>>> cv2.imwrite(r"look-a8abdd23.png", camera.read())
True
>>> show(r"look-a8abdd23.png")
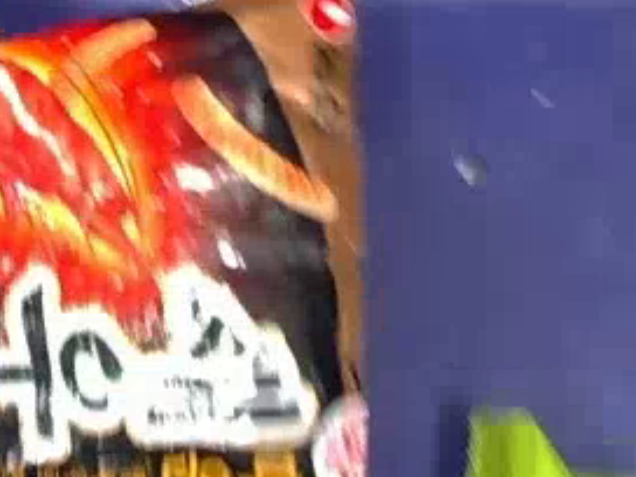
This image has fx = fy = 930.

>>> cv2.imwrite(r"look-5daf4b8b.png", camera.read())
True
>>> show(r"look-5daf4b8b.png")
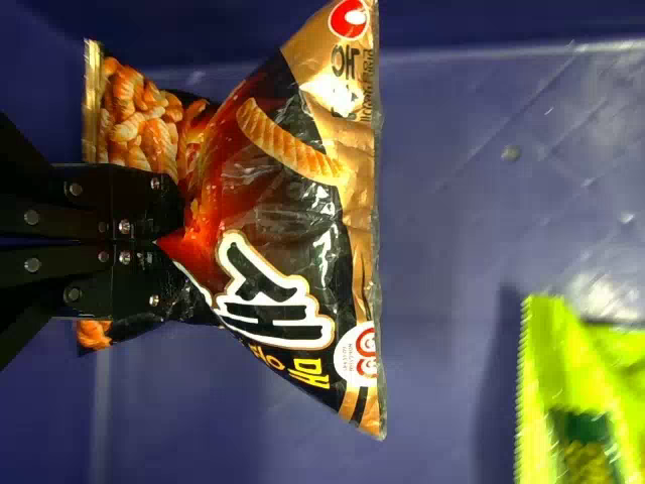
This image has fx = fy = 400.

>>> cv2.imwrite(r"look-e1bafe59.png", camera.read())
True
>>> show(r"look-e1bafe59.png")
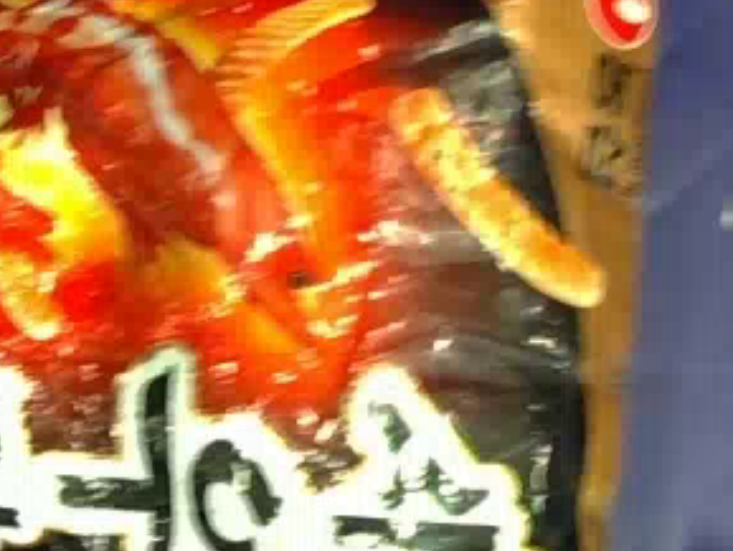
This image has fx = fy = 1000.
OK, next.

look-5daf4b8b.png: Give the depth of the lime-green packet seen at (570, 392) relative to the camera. 163 millimeters.
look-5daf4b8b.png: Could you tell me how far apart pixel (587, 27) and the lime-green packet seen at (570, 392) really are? 172 millimeters.
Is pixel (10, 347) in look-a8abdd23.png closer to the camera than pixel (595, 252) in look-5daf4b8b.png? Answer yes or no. No.
